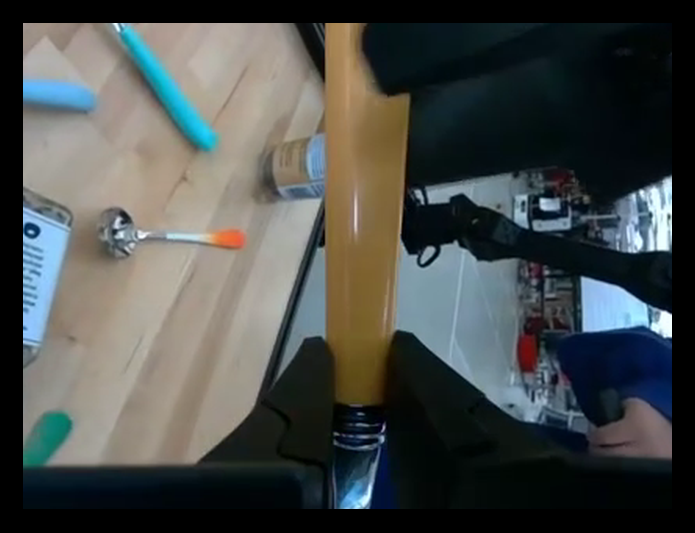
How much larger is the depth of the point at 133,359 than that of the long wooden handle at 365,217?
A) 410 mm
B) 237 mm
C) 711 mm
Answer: B
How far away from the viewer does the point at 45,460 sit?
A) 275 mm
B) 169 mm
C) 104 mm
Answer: A
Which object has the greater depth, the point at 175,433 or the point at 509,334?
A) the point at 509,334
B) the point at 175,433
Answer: A
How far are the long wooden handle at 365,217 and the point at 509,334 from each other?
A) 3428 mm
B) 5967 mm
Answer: B
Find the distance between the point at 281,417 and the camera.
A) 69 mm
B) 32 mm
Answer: A
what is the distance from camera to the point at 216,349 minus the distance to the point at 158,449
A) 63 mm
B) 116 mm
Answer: A
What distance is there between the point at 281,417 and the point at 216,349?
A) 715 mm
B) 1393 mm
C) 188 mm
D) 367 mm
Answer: D
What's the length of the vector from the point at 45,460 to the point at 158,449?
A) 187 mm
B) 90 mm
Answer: B
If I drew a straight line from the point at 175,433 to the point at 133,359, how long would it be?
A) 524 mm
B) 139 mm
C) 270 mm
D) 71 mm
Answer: D
